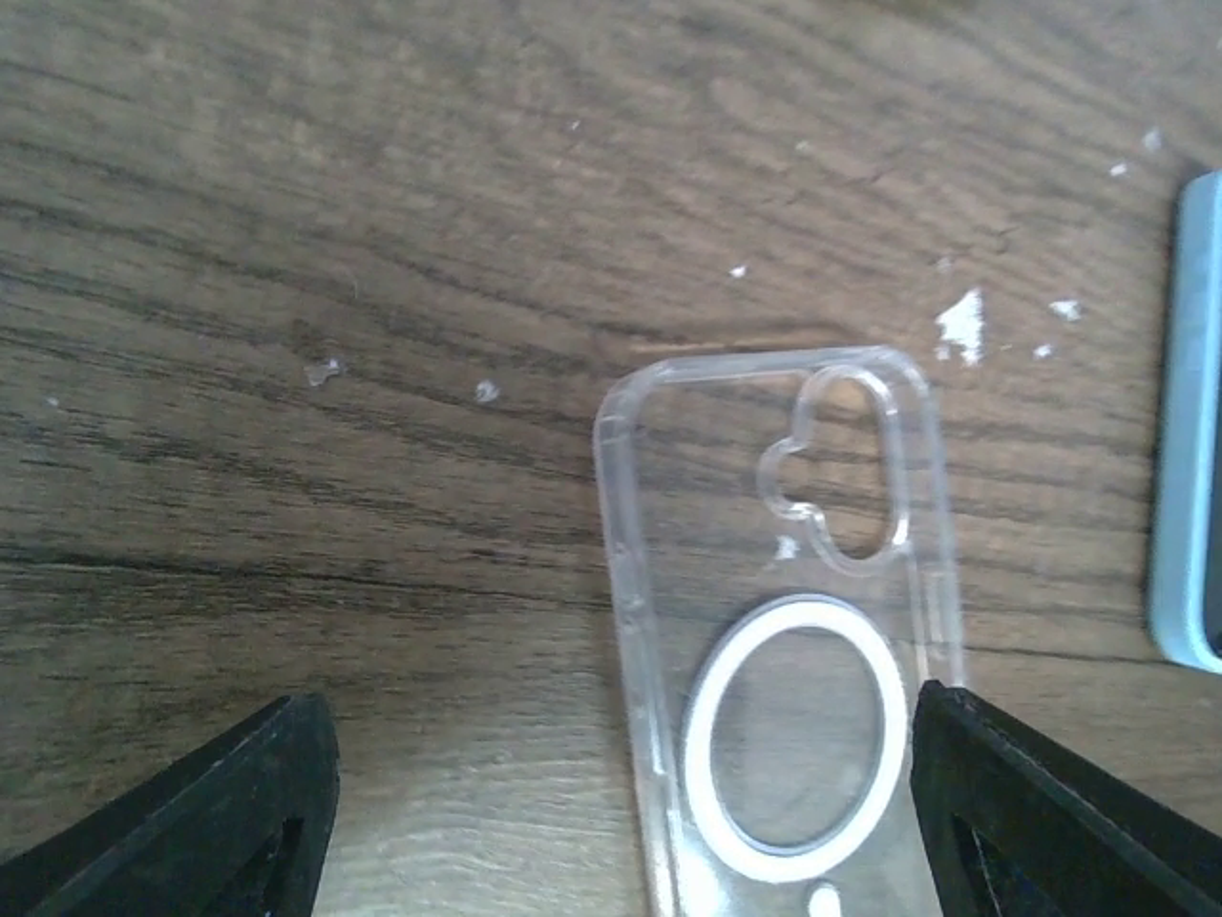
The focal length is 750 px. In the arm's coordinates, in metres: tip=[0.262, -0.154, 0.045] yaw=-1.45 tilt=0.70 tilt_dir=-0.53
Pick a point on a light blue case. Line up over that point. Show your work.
Light blue case: at (1186, 583)
Spot straight below the gripper: (527, 690)
Error right in the image ≈ 0.182 m
Error up in the image ≈ 0.013 m
Image right, in the arm's axes = (cos(yaw), sin(yaw)) = (cos(-1.45), sin(-1.45)) = (0.121, -0.993)
Image up, in the arm's axes = (-sin(yaw), cos(yaw)) = (0.993, 0.121)
Move = error right * image right + error up * image up = 0.182 * (0.121, -0.993) + 0.013 * (0.993, 0.121) = (0.035, -0.179) m
Target = tip + move = (0.262, -0.154) + (0.035, -0.179) = (0.297, -0.333) m
Distance to move = sqrt(0.035^2 + (-0.179)^2) = 0.182 m
Lined up before the move (within 0.02 m)? 0.182 >= 0.02, so no
